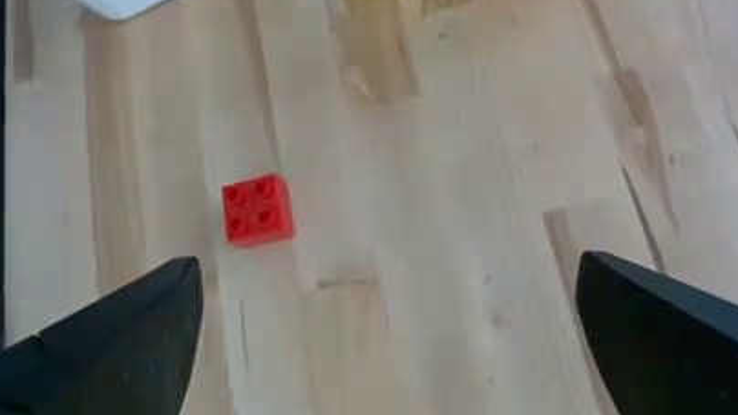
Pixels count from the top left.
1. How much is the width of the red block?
3.6 centimeters
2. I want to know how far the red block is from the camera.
31.9 centimeters
